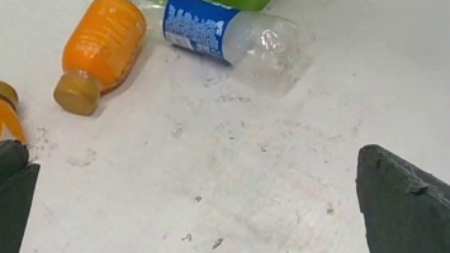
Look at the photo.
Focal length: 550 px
### If the two vertical halves of the frame changed places, would the orange bottle near (x=103, y=46) be found to the left of the centre line?
No.

### If the hand sits mid-frame, which side of it, left or right, has more room to spare because of the orange bottle near (x=103, y=46)?
Right.

